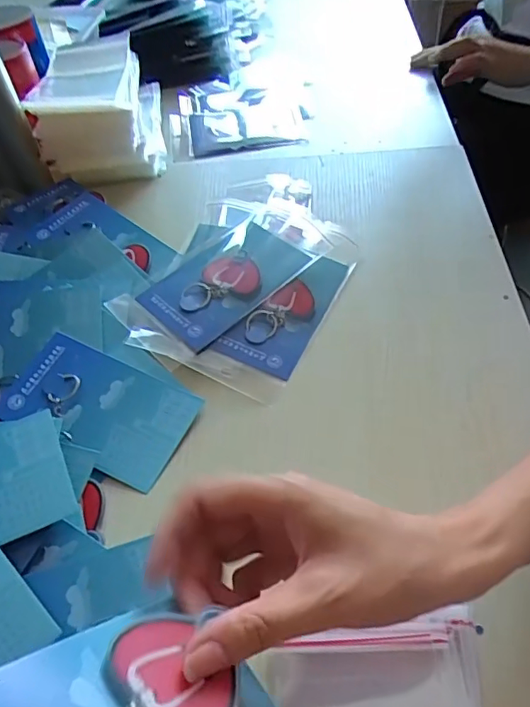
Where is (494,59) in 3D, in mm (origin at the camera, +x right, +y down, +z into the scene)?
(328, -421, 793)

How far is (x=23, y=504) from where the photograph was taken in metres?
0.347

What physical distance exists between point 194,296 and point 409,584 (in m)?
0.307

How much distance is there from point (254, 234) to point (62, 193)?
22.4 cm

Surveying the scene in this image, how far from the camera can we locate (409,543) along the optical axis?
23.0 centimetres

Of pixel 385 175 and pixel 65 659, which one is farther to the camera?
pixel 385 175

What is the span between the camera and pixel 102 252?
0.508 m

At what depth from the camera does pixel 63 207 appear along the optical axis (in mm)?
559

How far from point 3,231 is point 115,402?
0.256 m

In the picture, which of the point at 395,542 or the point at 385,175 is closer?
the point at 395,542

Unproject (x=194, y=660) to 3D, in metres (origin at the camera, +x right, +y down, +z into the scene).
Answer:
(-0.026, 0.112, 0.202)

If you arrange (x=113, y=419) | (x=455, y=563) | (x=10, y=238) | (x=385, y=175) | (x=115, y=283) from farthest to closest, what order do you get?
(x=385, y=175), (x=10, y=238), (x=115, y=283), (x=113, y=419), (x=455, y=563)

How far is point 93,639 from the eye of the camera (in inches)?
8.24

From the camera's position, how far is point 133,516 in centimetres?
36.6

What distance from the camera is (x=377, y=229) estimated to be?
548 mm

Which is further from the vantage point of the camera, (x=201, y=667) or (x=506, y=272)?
(x=506, y=272)

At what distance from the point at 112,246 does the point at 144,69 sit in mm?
432

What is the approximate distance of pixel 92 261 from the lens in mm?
501

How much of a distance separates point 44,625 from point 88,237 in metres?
0.337

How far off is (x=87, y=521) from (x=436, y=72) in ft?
2.873

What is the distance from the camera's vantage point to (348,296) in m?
0.484

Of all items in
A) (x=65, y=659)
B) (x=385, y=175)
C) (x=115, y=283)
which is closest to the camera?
(x=65, y=659)

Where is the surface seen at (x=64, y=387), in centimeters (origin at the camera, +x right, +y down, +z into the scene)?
(-15.1, 2.6, 41.8)
